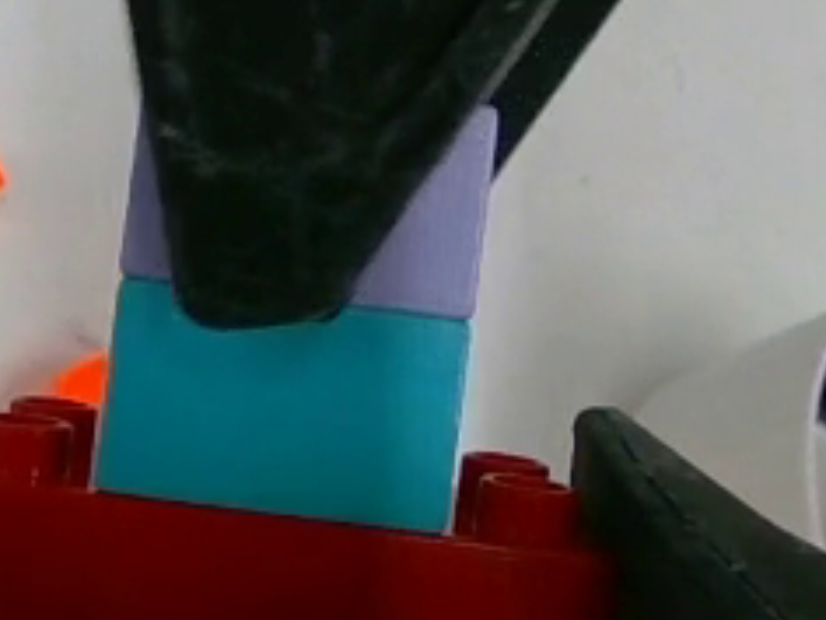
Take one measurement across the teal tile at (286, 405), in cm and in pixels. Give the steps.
Actual size ≈ 3.1 cm
Edges: (110, 384), (457, 427)
Size in the image = √((457 - 110)² + (427 - 384)²) = 350 px
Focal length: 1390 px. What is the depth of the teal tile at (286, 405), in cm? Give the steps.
Depth = focal length · actual size / size in the image = 1390 · 3.1 / 350 = 12.3 cm
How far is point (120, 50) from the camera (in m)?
0.373
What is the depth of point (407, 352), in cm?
12.4
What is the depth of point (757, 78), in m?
0.550
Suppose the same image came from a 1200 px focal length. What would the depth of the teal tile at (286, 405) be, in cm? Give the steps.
Depth = focal length · actual size / size in the image = 1200 · 3.1 / 350 = 10.6 cm
